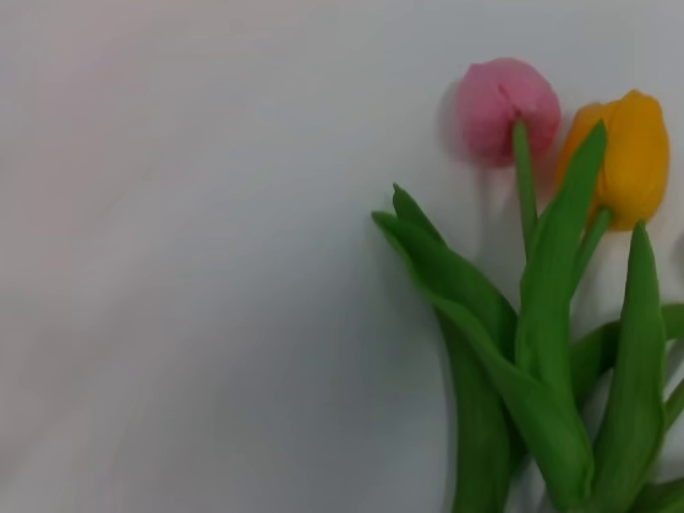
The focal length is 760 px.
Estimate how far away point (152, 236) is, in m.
0.237
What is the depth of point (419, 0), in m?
0.283
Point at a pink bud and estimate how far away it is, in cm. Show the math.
Location: (501, 91)
Endpoints: (462, 121), (557, 98)
Size in pixels = sqrt((557 - 462)**2 + (121 - 98)**2) = 98 px
Real size ~ 3.1 cm
Distance = focal length * real size / size in pixels = 760 * 3.1 / 98 = 24.0 cm
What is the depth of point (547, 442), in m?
0.179
